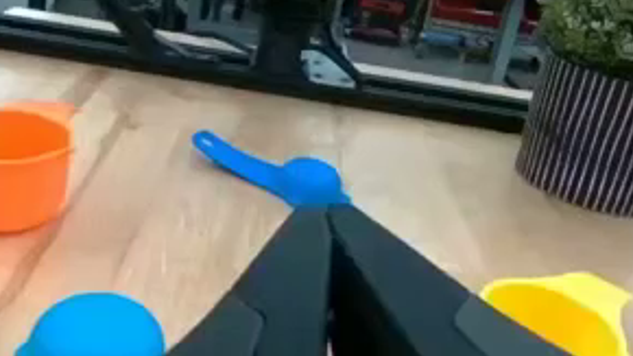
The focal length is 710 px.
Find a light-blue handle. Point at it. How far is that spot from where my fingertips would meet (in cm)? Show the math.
Where the fingertips would meet: at (320, 230), depth ≈ 10.9 cm
Light-blue handle: at (245, 164), depth ≈ 55.2 cm
Ahead = object depth − fingertip depth = 55.2 − 10.9 = 44.3 cm
Right of the fingertips ≈ -1.5 cm
Down from the fingertips ≈ 2.4 cm
Distance = √(ahead² + right² + down²) = √(44.3² + (-1.5)² + 2.4²) = 44.4 cm
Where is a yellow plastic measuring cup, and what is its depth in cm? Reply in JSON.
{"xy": [566, 304], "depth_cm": 37.8}
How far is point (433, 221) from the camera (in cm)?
52.7
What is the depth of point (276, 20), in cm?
73.8
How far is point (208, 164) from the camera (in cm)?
56.2
